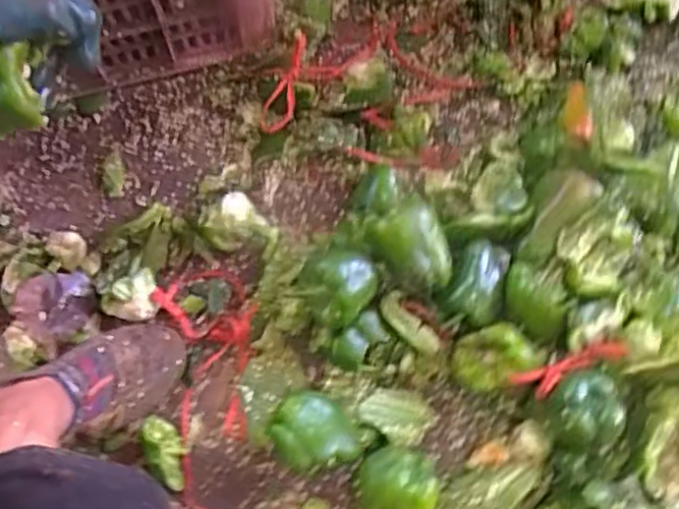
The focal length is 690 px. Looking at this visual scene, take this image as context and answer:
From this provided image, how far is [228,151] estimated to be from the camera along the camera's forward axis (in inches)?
31.08

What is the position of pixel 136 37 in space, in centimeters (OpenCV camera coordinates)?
(-21.5, -23.1, 73.6)

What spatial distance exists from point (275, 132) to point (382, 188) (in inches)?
5.77

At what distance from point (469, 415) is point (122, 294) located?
1.232ft

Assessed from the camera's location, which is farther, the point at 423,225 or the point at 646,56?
the point at 646,56

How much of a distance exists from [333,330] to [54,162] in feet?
1.234

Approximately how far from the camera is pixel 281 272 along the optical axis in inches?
28.68

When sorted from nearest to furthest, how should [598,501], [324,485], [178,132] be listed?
[598,501], [324,485], [178,132]

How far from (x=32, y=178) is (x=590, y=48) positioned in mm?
656

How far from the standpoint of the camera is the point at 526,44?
82.2 cm

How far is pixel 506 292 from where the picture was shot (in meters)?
0.690

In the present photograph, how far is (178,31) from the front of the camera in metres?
0.759

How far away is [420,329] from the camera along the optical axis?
69.5 cm

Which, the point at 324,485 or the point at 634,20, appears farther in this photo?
the point at 634,20

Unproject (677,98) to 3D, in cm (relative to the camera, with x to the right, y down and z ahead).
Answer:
(39.1, -18.1, 80.2)

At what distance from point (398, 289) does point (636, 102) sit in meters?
0.371

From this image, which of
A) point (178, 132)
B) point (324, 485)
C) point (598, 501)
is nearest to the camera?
point (598, 501)

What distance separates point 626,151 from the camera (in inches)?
30.36

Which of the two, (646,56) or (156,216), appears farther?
(646,56)

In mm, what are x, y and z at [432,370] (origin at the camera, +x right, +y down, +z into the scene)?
(96, 119, 715)

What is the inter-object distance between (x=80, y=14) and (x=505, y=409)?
20.58 inches

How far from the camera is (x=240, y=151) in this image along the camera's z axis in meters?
0.787

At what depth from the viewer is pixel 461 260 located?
0.696m
